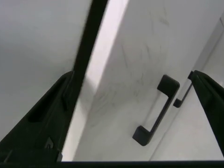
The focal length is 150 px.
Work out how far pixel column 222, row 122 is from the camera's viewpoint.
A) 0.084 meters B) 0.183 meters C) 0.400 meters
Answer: A
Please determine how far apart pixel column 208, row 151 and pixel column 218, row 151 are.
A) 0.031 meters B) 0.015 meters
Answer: A
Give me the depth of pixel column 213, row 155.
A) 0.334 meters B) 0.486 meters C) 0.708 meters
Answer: B
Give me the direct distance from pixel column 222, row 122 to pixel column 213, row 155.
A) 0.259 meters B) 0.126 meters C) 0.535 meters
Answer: C
